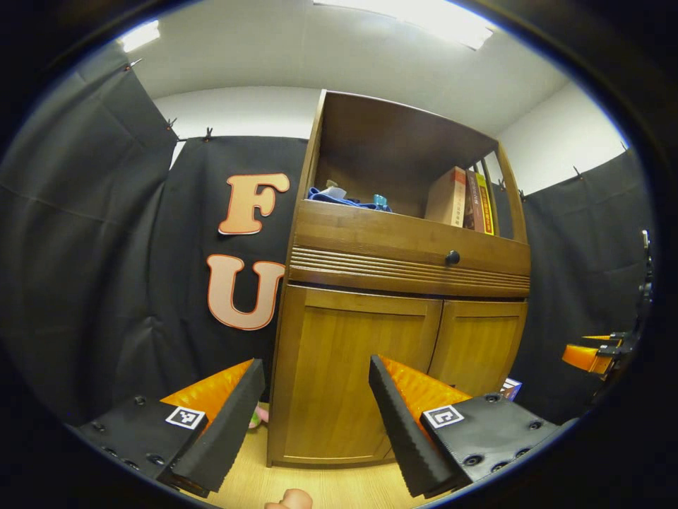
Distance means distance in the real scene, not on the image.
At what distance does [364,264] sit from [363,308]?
79mm

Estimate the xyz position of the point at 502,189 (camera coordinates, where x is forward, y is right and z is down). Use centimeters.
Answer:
(102.9, 98.0, -43.5)

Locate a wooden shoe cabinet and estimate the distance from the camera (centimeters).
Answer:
(400, 241), 36.9 centimeters

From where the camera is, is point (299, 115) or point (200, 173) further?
point (299, 115)

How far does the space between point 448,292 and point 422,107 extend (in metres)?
2.213

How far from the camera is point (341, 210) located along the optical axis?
0.370 m

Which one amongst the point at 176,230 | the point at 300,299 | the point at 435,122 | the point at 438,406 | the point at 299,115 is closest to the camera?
the point at 438,406

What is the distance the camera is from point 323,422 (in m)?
0.312

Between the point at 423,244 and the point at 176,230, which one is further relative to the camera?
the point at 176,230

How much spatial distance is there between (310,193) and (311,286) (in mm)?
265

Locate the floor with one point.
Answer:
[316,483]

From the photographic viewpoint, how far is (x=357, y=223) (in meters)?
0.367

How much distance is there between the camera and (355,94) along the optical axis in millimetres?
502

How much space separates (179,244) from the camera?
752mm

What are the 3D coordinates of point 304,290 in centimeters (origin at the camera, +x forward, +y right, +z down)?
(32.9, -5.0, 6.0)

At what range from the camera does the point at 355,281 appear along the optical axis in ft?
1.131

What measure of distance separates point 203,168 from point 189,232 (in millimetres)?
361

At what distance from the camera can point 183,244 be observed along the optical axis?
0.761 metres

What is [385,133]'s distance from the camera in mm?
643

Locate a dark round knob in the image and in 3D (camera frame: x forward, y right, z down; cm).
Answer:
[453,258], at (36.4, 20.2, 0.7)
